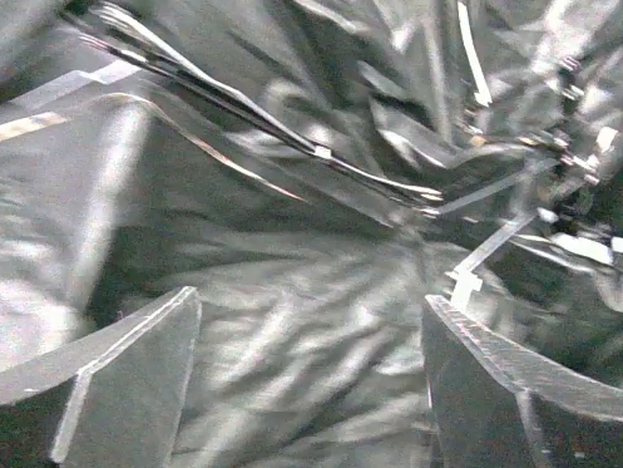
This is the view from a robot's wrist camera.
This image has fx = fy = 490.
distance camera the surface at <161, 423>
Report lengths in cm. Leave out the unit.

11.3

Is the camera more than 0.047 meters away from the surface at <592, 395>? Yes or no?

yes

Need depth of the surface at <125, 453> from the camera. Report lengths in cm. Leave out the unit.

9.4

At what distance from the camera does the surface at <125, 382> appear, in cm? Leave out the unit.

9.4

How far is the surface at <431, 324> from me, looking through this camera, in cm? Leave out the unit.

12.7

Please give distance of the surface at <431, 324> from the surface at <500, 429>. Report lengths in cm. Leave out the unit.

5.3

